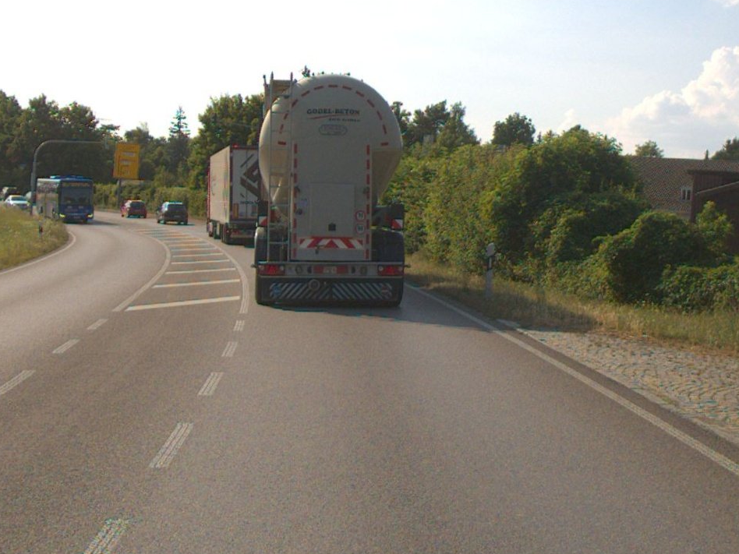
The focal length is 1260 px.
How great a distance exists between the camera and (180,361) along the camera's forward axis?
43.3ft

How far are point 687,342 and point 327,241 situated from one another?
6545mm

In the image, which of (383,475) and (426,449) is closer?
(383,475)

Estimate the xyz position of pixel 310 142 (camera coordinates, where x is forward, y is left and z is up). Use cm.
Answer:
(2085, 98, 212)

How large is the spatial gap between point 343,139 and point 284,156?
106 centimetres

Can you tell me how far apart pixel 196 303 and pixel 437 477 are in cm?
1438

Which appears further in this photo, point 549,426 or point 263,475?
point 549,426

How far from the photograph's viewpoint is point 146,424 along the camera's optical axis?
365 inches

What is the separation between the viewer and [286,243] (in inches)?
815

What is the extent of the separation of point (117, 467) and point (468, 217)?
25.8 meters

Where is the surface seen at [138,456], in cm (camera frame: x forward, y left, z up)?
(812, 147, -109)

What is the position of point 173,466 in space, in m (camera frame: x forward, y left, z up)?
(7.72, 1.18, -1.09)

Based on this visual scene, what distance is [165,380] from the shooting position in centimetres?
1161

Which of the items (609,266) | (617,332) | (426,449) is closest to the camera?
(426,449)

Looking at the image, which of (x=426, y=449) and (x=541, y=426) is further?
(x=541, y=426)

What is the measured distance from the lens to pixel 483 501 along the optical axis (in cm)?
692

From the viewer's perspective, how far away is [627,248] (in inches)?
916

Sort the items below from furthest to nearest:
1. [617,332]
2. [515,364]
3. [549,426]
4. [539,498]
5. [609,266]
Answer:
[609,266]
[617,332]
[515,364]
[549,426]
[539,498]

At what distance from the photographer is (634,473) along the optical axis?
303 inches

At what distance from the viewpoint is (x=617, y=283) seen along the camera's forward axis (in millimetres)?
24082

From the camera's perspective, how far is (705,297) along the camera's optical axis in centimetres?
2181

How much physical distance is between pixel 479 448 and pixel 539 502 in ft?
5.53

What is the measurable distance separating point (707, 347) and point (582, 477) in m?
8.98
